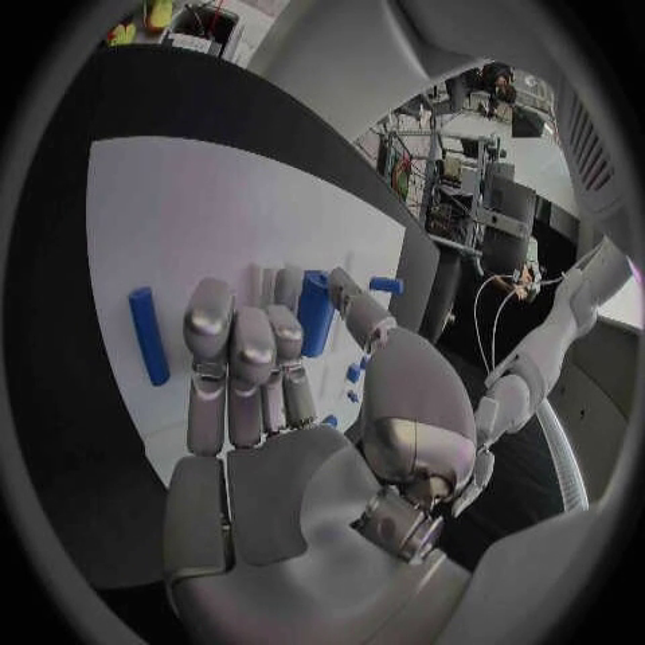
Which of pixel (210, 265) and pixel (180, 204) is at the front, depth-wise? Pixel (180, 204).
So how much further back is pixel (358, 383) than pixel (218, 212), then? 0.253 meters.
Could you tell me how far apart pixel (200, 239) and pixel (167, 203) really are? 0.029 meters.
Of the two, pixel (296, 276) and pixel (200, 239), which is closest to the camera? Pixel (200, 239).
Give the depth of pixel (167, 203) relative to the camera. 0.076 meters.
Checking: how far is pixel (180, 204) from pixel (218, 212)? 0.025 meters.
